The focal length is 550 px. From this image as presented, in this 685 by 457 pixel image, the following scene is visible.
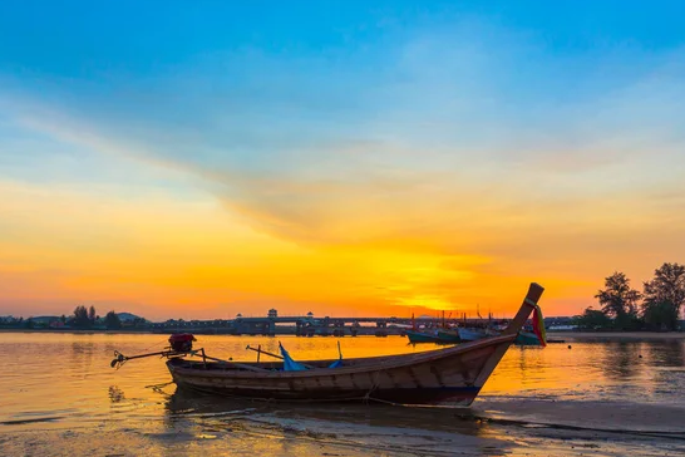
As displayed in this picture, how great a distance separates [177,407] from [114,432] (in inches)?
209

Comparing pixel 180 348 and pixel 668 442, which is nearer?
pixel 668 442

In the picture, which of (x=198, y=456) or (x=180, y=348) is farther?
(x=180, y=348)

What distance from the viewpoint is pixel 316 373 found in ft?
62.0

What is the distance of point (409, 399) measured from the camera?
722 inches

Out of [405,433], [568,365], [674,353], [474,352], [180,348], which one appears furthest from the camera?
[674,353]

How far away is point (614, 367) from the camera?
114 ft

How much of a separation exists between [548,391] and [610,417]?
22.8ft

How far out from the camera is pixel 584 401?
63.2 ft

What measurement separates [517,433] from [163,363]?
113ft

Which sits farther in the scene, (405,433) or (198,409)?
(198,409)

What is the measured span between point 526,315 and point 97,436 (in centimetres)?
1286

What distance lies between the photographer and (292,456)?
37.5ft

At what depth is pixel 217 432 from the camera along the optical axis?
14462 millimetres

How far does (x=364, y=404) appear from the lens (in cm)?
1851

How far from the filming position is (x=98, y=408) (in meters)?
19.0

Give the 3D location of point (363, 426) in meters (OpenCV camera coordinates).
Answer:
(0.57, 5.45, 15.18)

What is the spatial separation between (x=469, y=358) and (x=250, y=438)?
7624 mm

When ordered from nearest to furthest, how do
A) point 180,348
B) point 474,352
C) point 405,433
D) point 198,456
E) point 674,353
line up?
point 198,456 < point 405,433 < point 474,352 < point 180,348 < point 674,353

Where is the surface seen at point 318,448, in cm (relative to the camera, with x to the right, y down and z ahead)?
(-54, 489, 1221)

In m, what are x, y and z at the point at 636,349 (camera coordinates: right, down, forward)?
(30.26, 12.49, 56.81)

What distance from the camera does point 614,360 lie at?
4067 cm

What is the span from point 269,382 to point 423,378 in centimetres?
563
